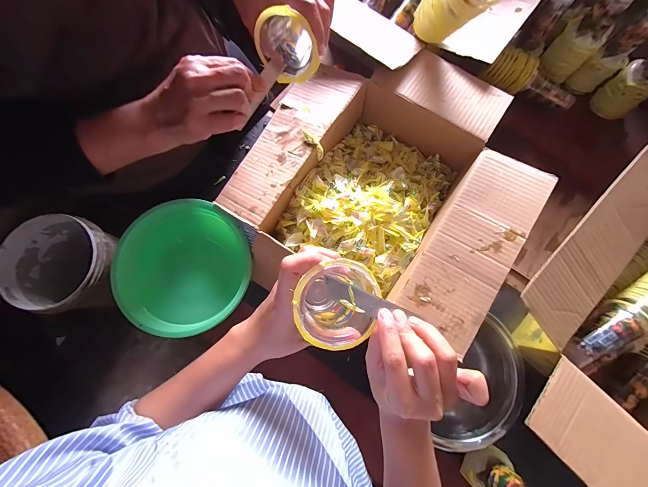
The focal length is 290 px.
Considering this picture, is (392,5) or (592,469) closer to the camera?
(592,469)

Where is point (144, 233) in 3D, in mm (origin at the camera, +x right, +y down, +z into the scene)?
(-315, -17, 516)

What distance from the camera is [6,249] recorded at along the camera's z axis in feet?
2.91

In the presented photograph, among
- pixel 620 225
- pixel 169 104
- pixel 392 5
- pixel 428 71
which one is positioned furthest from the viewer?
pixel 392 5

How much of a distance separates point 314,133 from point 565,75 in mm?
598

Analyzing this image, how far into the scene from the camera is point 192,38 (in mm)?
397

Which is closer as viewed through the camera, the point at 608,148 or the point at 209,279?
the point at 209,279

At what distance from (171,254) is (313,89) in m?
0.39

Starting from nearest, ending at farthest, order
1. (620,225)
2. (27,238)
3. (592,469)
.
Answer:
(592,469) → (620,225) → (27,238)

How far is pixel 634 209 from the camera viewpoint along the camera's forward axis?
17.29 inches

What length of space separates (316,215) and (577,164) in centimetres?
59.3

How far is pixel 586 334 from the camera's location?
18.06 inches

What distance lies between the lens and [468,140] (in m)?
0.56

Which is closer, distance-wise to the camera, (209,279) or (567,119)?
(209,279)

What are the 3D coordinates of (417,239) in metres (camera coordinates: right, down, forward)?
(0.162, -0.008, 0.511)

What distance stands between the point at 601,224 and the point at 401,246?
0.28 meters

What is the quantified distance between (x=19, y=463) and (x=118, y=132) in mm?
305

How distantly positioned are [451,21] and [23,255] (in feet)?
4.31

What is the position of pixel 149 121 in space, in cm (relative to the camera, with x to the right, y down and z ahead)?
(-18.8, -13.2, 31.7)

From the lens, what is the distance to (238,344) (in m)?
0.28

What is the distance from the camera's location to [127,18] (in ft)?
0.97

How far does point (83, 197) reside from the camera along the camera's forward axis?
102.0 centimetres

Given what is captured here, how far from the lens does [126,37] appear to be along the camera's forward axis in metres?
0.31
